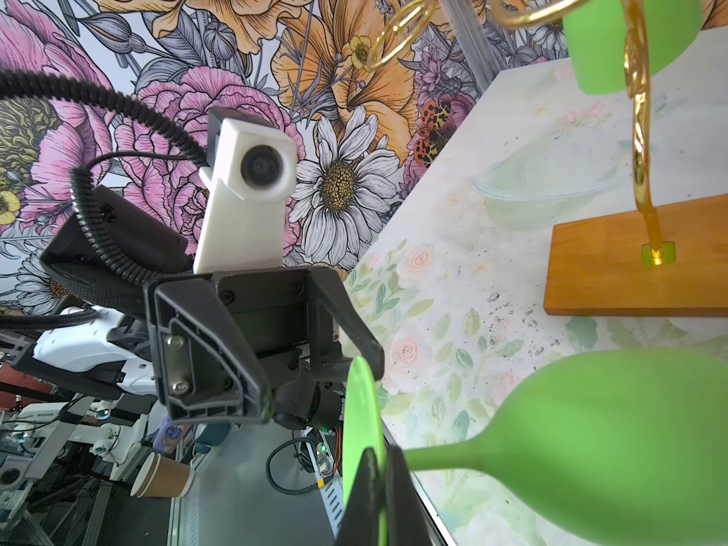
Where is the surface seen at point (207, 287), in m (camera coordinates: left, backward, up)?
(0.076, -0.153, -0.007)

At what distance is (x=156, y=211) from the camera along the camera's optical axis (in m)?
0.61

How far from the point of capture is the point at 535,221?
453 millimetres

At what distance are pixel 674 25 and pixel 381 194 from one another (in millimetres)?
594

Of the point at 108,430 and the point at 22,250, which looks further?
the point at 108,430

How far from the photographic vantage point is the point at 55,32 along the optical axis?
488 mm

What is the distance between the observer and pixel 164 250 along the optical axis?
0.719 feet

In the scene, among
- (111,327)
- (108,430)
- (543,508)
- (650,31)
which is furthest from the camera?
(108,430)

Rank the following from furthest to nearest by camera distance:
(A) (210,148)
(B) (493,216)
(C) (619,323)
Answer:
(B) (493,216)
(C) (619,323)
(A) (210,148)

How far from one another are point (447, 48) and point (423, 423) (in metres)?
0.77

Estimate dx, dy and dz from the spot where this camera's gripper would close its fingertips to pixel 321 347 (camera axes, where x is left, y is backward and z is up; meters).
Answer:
(0.031, -0.101, 0.011)

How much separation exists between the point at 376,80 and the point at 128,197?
53.3 cm

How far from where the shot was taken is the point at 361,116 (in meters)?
0.70

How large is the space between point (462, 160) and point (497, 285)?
1.073 feet

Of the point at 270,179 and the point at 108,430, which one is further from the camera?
the point at 108,430

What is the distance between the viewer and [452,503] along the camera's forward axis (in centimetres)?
33.9

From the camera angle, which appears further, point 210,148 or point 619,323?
point 619,323

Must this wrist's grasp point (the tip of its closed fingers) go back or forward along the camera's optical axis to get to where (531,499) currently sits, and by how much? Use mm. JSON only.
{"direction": "forward", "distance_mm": 22}

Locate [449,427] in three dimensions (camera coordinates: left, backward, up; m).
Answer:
(-0.113, -0.387, -0.191)

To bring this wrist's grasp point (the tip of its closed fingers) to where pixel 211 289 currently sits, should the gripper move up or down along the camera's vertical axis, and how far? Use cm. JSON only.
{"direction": "up", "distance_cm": 4.7}

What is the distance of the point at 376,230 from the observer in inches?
31.78

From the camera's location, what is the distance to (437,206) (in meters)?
0.64

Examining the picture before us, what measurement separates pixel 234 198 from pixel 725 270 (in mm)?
411

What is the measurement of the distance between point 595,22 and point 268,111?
0.55m

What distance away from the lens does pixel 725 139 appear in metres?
0.33

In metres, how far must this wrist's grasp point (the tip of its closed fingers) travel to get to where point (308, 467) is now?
0.51

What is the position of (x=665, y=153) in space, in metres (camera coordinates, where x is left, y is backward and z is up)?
(-0.382, -0.371, 0.141)
